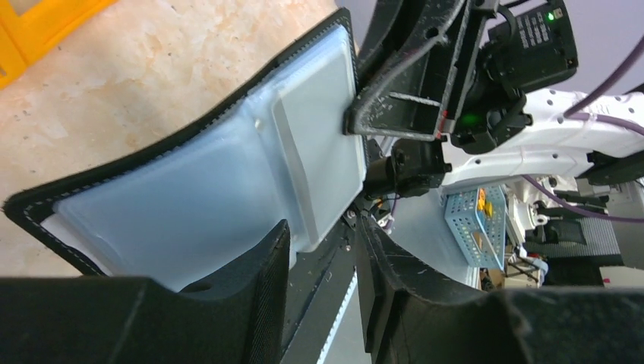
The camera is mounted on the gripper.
(1) Checking: how far is the point at [131, 337] from my camera right now?
Solution: 3.1 centimeters.
(2) Depth to the point at [91, 130], please.
Solution: 27.5 centimeters.
(3) What's the distance to the point at [178, 221] from the camera position?
Solution: 11.7 centimeters.
(4) How far does the point at [579, 279] lie from the point of view of this shot?
Solution: 352.5 centimeters.
(5) Who is nearer to the camera, the point at [596, 230] or the point at [382, 163]?
Solution: The point at [382, 163].
(6) Give the depth of the point at [8, 129] relative to the camera.
Solution: 23.5 centimeters.
(7) what is distance between the point at [178, 221] and the point at [131, 337]
Solution: 9.3 centimeters.
